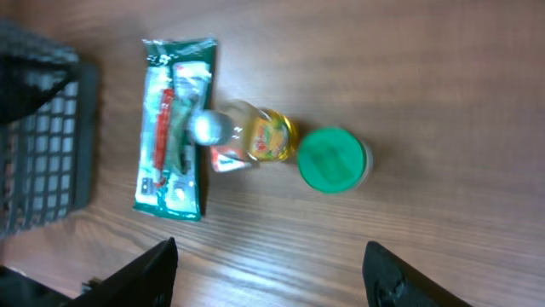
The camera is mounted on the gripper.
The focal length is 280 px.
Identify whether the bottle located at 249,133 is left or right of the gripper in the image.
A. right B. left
B.
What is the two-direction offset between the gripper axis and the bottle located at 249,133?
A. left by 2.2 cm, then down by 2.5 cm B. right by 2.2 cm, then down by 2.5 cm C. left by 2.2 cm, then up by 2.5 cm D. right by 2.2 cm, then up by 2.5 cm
A.
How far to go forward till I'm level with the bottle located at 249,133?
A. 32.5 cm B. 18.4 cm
B.
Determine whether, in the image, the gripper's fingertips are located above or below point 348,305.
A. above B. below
A.
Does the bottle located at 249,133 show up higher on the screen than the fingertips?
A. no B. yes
B.
